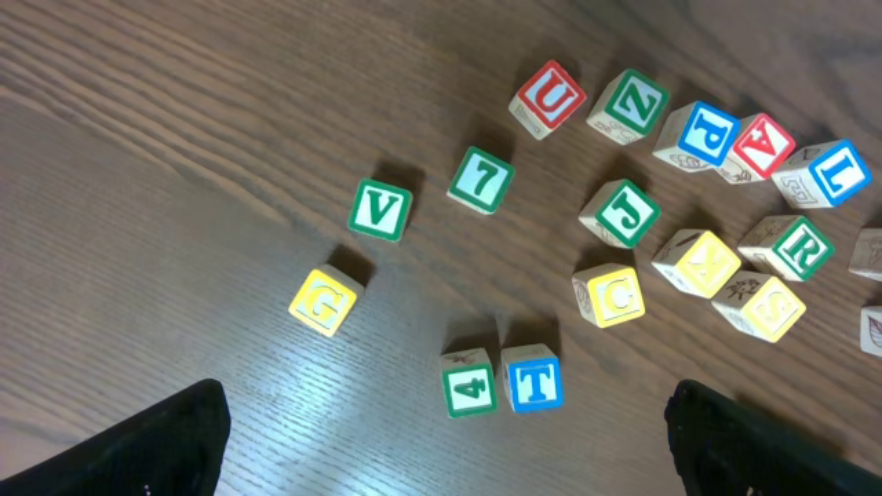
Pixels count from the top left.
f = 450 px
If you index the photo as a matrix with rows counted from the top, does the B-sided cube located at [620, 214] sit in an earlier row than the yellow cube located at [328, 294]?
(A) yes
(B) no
(A)
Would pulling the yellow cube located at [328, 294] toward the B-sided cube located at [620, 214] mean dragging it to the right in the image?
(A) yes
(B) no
(A)
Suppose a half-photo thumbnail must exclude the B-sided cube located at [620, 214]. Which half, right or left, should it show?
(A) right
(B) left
(B)
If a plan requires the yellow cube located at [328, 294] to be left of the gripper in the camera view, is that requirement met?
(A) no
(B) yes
(B)
